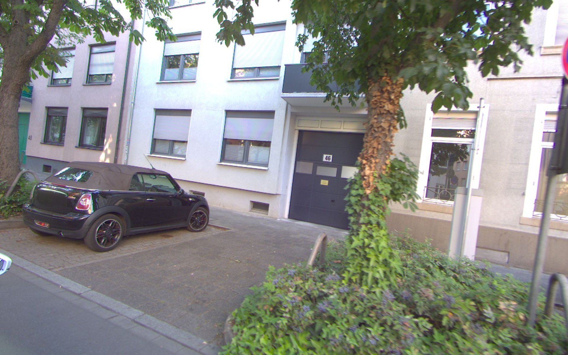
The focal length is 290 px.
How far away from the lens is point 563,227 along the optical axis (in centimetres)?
667

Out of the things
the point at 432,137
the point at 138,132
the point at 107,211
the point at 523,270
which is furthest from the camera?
the point at 138,132

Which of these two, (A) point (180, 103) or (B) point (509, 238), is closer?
(B) point (509, 238)

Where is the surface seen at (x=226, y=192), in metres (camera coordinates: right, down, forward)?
(-2.17, 0.26, 10.76)

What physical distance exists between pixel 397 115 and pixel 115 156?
13344 mm

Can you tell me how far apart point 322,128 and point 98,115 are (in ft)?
36.7

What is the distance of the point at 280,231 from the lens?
8.01m

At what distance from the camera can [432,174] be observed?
8.07m

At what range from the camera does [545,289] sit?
5528 mm

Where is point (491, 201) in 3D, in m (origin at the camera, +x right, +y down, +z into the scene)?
(5.13, 0.39, 7.28)

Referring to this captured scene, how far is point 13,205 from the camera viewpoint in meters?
5.85

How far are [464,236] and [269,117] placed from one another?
691cm

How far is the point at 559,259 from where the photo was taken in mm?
6640

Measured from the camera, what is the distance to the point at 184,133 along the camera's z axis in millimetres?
11696

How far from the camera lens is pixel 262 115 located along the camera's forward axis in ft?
33.4

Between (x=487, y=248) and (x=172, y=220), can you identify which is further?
(x=487, y=248)

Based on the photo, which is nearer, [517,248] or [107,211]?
[107,211]

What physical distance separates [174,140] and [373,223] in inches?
429

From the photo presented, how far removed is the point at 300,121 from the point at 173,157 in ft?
18.0

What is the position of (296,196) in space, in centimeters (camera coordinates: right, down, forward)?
(39, 39, 1025)

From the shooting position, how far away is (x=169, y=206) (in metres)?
6.20

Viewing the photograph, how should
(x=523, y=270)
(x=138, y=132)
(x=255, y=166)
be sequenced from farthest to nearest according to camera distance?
(x=138, y=132) → (x=255, y=166) → (x=523, y=270)

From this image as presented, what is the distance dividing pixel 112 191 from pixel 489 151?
8.48 metres
